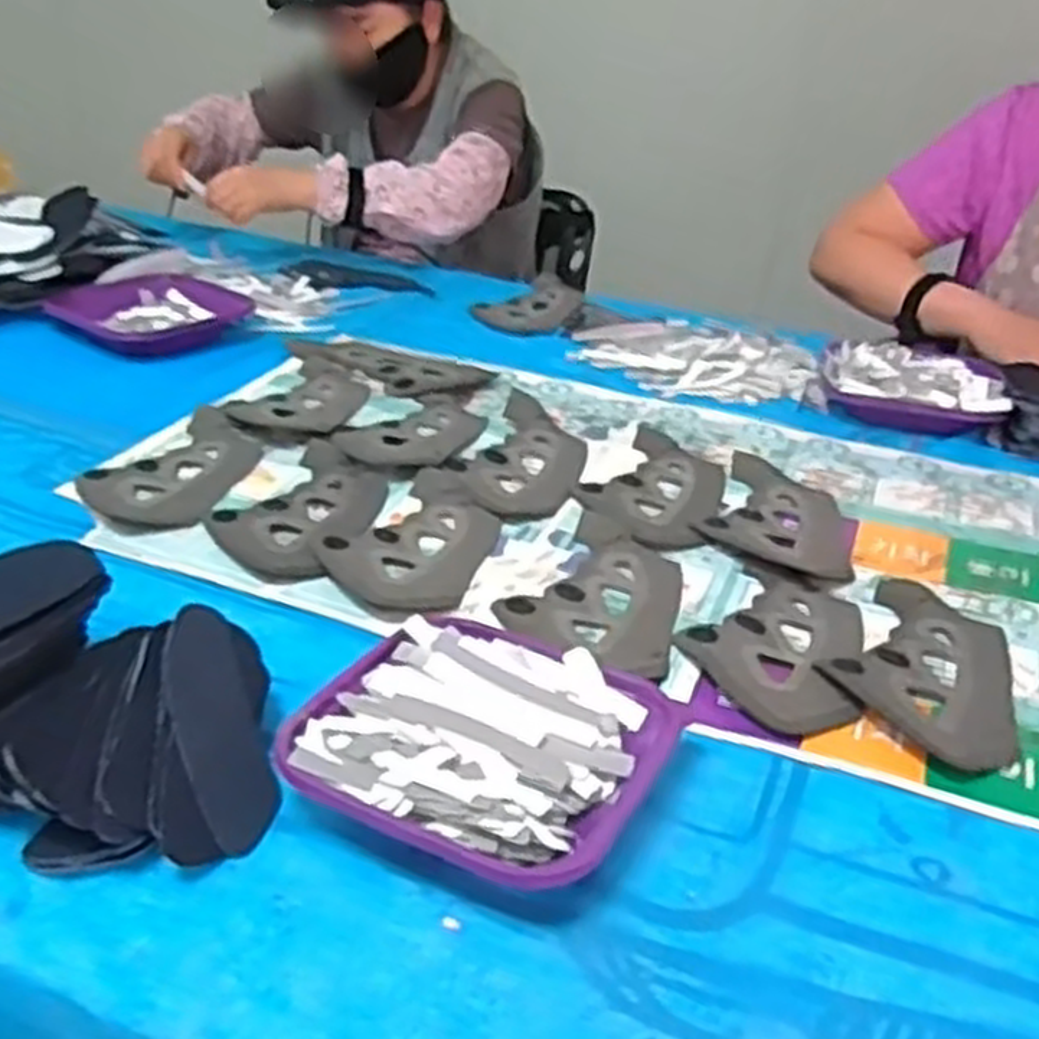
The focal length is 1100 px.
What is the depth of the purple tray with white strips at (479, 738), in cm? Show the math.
Endpoints: (325, 686), (628, 827)
Real span: about 17.9 cm
Span in the image = sqrt((628 - 325)^2 + (827 - 686)^2) = 334 px
Depth = focal length * real span / span in the image = 1100 * 17.9 / 334 = 59.0 cm
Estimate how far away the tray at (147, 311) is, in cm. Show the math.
Endpoints: (44, 317), (252, 302)
Real span: about 22.8 cm
Span in the image = sqrt((252 - 44)^2 + (317 - 302)^2) = 209 px
Depth = focal length * real span / span in the image = 1100 * 22.8 / 209 = 120.0 cm
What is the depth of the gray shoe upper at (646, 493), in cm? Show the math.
Endpoints: (588, 486), (696, 545)
Real span: about 10.3 cm
Span in the image = sqrt((696 - 588)^2 + (545 - 486)^2) = 123 px
Depth = focal length * real span / span in the image = 1100 * 10.3 / 123 = 92.1 cm
